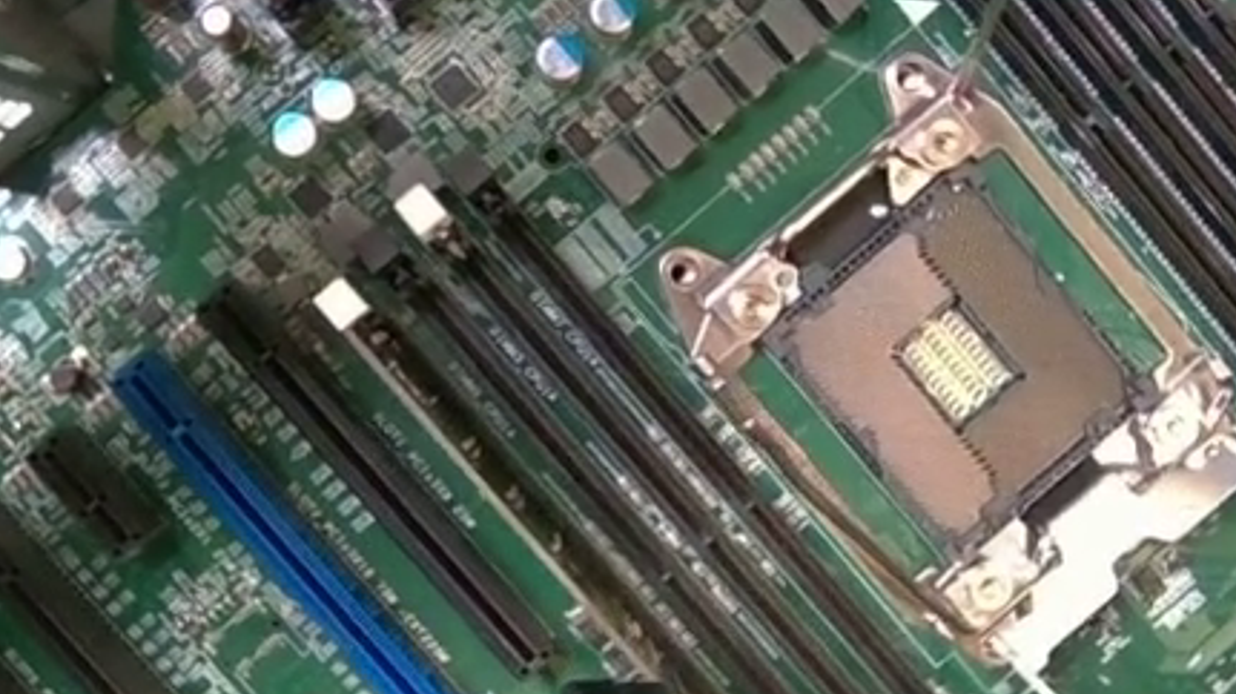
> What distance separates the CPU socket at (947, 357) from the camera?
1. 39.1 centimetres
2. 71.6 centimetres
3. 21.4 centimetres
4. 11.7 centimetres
3
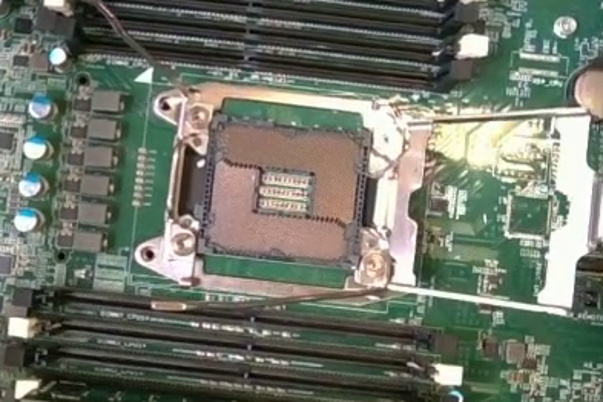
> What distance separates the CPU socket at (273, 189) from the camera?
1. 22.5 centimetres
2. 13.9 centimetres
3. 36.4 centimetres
1
